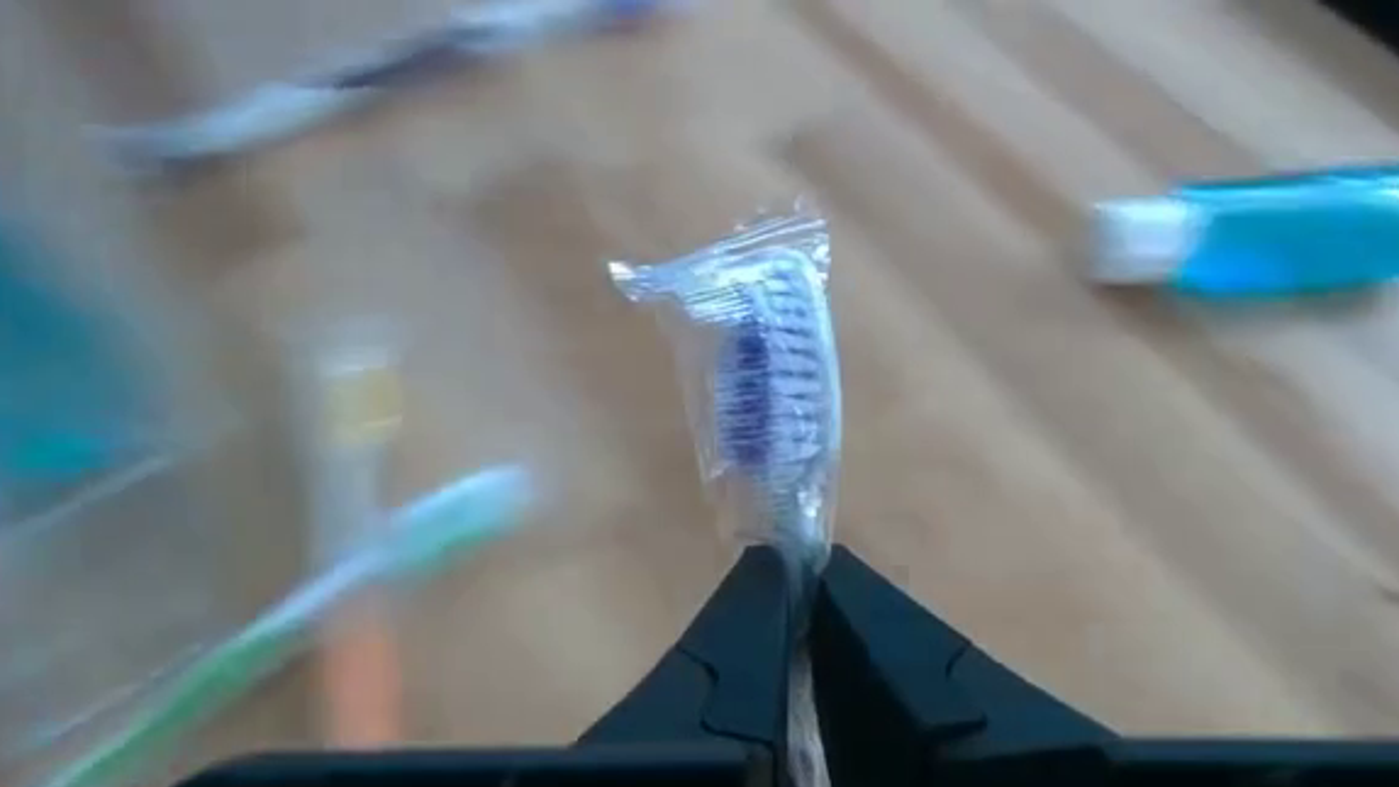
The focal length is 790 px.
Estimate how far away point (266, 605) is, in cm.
20.1
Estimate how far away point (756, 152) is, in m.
0.25
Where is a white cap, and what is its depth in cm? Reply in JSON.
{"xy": [1144, 227], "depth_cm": 20.7}
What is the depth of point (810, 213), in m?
0.24
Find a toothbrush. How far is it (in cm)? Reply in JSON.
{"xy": [466, 512], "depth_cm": 19.1}
